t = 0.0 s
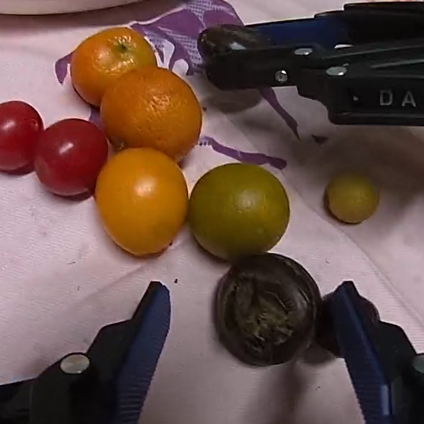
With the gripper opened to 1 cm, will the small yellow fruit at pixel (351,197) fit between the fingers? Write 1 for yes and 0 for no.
0
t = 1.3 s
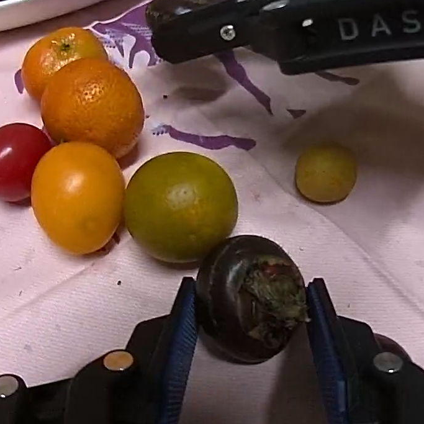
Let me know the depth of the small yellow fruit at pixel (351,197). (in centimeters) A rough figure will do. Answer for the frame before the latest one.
17
